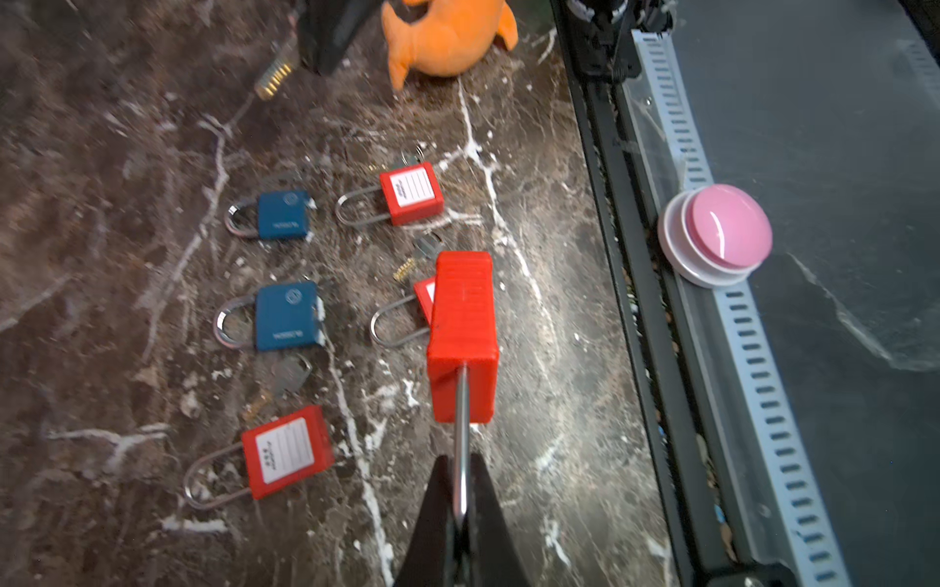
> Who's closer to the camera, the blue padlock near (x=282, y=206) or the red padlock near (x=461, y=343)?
red padlock
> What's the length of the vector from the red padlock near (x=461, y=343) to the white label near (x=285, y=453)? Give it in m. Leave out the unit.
0.183
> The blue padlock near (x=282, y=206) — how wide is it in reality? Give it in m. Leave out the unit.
0.036
